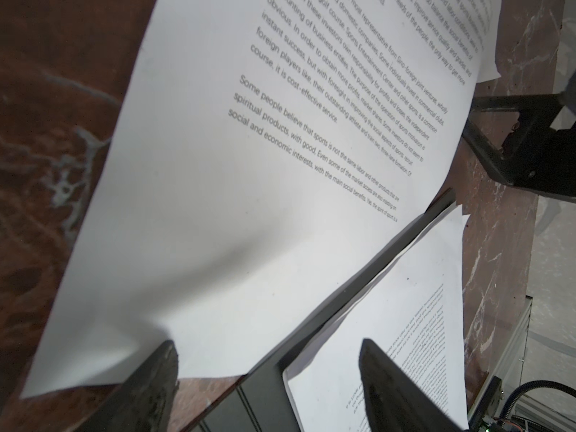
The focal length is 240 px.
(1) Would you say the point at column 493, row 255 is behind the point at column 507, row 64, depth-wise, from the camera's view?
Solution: Yes
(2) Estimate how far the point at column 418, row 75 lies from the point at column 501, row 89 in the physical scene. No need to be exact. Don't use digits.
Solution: Seventeen centimetres
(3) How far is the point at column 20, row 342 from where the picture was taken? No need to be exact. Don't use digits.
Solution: Six centimetres
